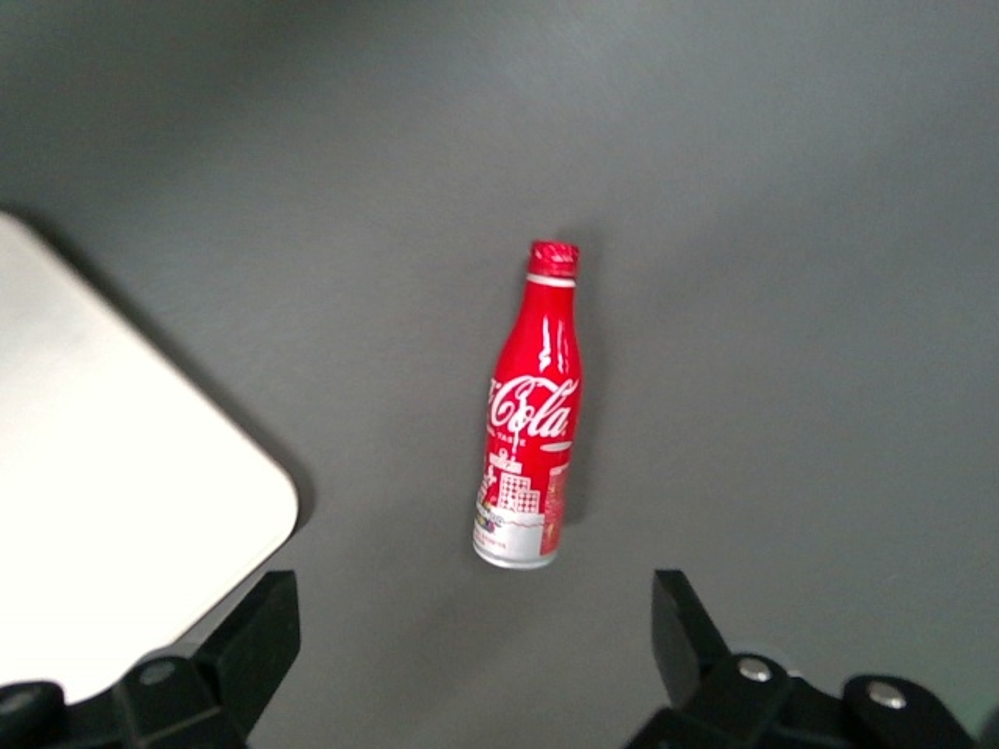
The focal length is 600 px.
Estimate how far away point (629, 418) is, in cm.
37.7
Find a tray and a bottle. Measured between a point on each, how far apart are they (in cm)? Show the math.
Tray: pixel (108, 468), depth ≈ 37.3 cm
Bottle: pixel (533, 422), depth ≈ 32.0 cm
Gap across the image ≈ 26.5 cm
Depth gap = 37.3 - 32.0 = 5.3 cm
Distance = sqrt(gap across the image^2 + depth gap^2) = sqrt(26.5^2 + 5.3^2) = 27.0 cm
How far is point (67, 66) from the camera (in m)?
0.329
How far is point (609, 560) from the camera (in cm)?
39.4
